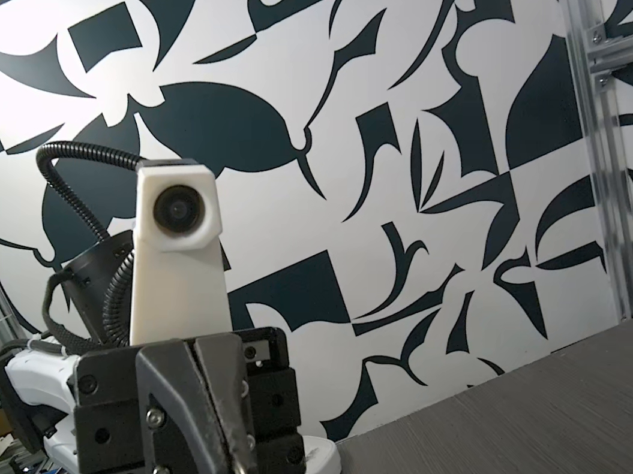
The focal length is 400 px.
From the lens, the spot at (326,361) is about 0.738 metres away.
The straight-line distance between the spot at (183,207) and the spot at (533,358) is 0.832 metres.
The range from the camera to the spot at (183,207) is 0.165 metres.
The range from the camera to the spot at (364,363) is 0.756 metres.
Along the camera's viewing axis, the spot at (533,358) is 0.825 metres out.
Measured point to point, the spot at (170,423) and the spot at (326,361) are 0.617 metres apart.
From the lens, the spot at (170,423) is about 0.143 metres away.
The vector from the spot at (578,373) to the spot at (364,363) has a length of 0.320 metres.
